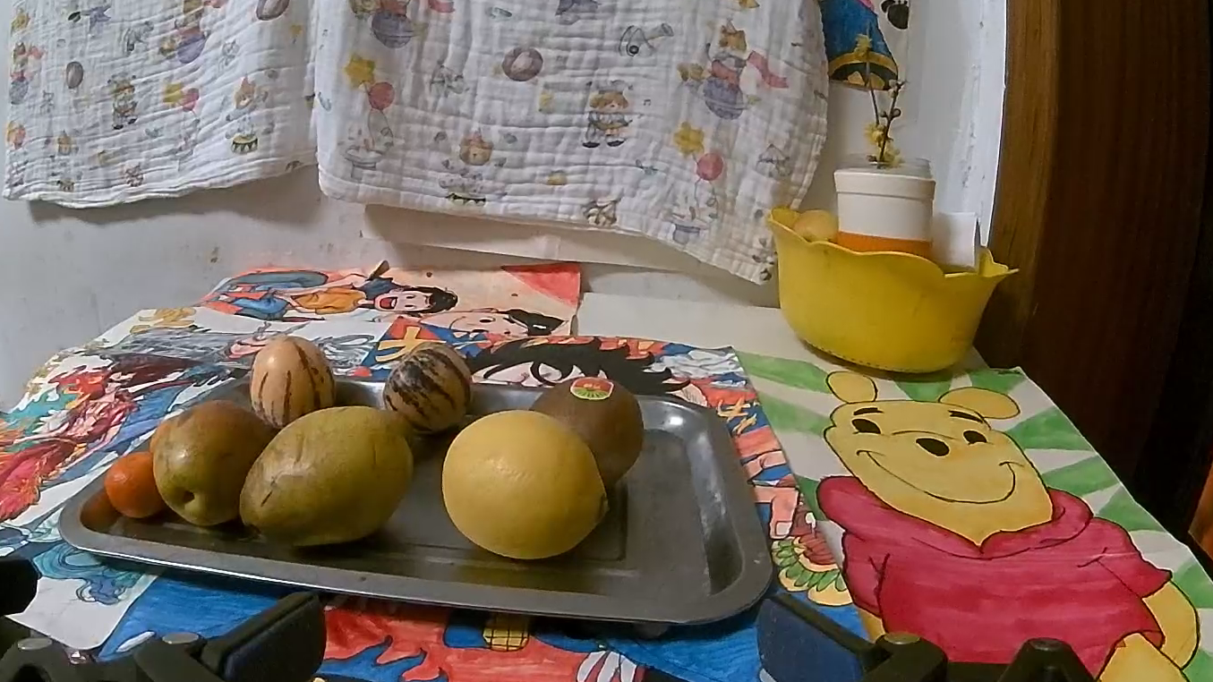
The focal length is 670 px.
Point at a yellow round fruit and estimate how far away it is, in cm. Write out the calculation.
Pixel: (521, 481)
Endpoints: (446, 510), (594, 461)
Span in pixels = sqrt((594 - 446)^2 + (510 - 461)^2) = 156 px
Actual span: about 5.9 cm
Distance = focal length * actual span / span in pixels = 670 * 5.9 / 156 = 25.3 cm
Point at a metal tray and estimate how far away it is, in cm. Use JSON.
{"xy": [679, 541], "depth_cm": 27.2}
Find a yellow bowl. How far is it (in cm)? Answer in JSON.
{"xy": [884, 311], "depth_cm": 42.7}
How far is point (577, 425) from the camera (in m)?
0.279
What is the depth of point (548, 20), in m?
0.514
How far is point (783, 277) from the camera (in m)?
0.507
